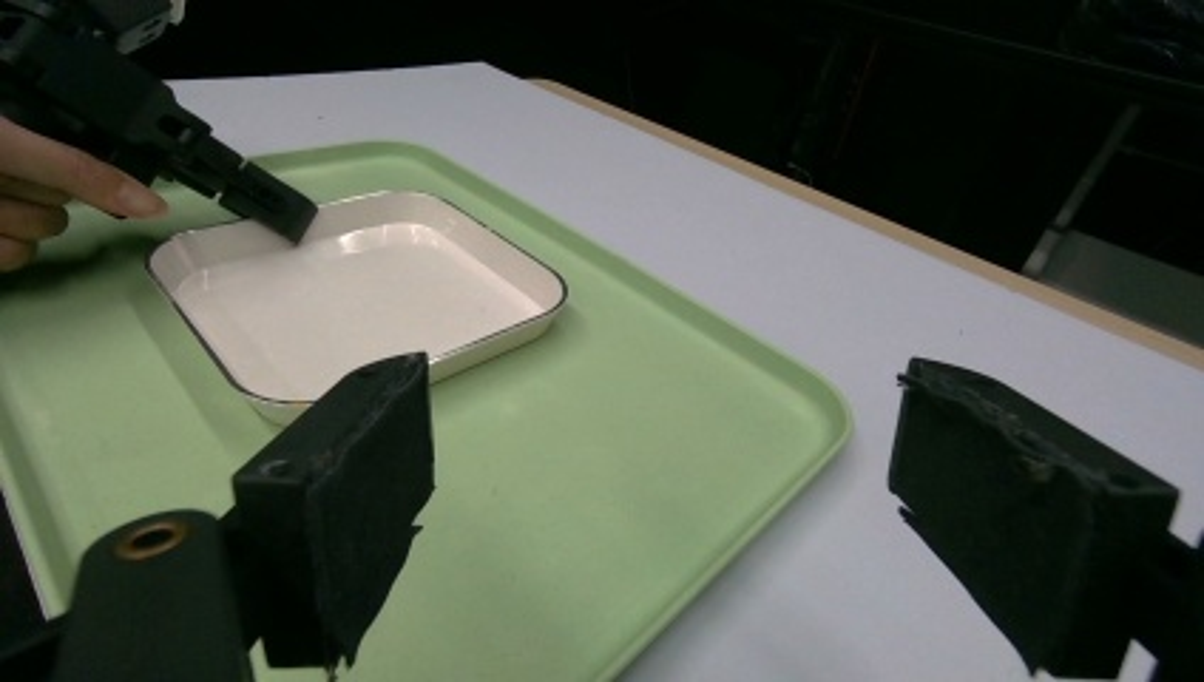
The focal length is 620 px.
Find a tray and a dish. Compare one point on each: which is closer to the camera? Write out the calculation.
Tray: pixel (637, 427), depth ~ 25.5 cm
Dish: pixel (370, 285), depth ~ 31.3 cm
Comparison: 25.5 < 31.3
Closer: tray
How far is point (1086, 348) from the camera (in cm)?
37.2
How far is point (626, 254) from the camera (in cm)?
38.7
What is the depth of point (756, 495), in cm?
23.5
